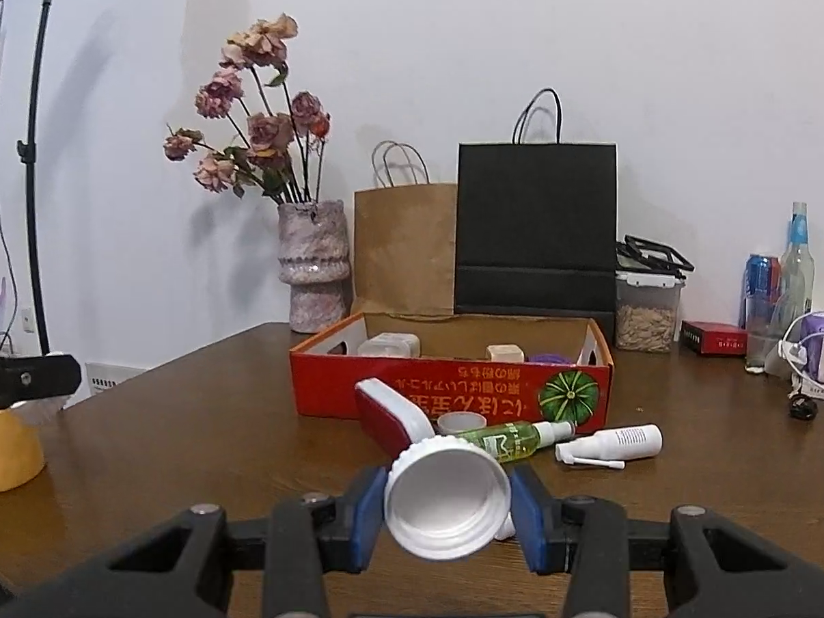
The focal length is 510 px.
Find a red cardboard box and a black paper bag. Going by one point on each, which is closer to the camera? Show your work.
Red cardboard box: pixel (447, 390), depth ≈ 49.4 cm
Black paper bag: pixel (536, 232), depth ≈ 76.2 cm
Depths: 49.4 < 76.2
Answer: red cardboard box
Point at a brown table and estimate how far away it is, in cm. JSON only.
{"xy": [173, 450], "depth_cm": 44.7}
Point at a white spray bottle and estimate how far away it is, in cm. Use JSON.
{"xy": [618, 445], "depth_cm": 41.4}
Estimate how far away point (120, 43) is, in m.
0.976
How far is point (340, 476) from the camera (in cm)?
41.3
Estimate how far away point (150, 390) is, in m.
0.610
